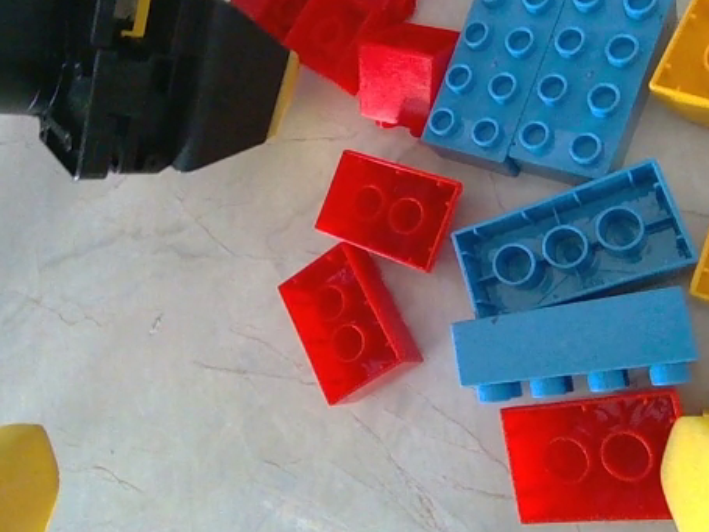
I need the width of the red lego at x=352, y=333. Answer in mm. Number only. 35
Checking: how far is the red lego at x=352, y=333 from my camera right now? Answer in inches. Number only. 8.5
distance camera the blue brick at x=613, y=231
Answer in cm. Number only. 18.4
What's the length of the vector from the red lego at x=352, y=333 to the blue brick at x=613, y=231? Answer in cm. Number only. 9.2
